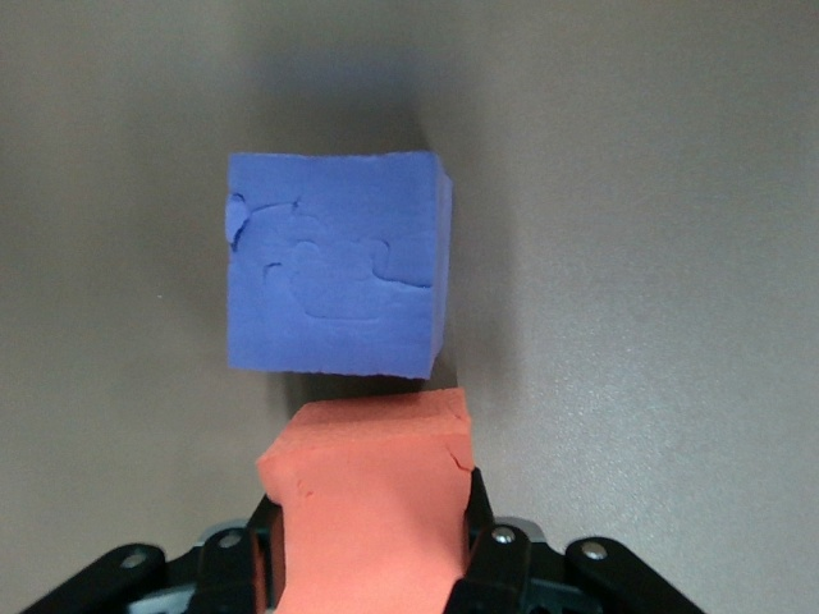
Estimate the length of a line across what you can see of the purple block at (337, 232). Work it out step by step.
Real size ≈ 6.0 cm
Edges: (330, 374), (341, 156)
Size in the image = √((341 − 330)² + (374 − 156)²) = 218 px
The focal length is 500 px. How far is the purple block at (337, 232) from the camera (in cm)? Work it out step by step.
Distance = focal length × real size / size in the image = 500 × 6.0 / 218 = 13.8 cm
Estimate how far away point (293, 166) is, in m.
0.135
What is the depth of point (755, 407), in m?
0.180
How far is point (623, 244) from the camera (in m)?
0.181
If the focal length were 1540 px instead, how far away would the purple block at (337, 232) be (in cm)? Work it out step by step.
Distance = focal length × real size / size in the image = 1540 × 6.0 / 218 = 42.4 cm
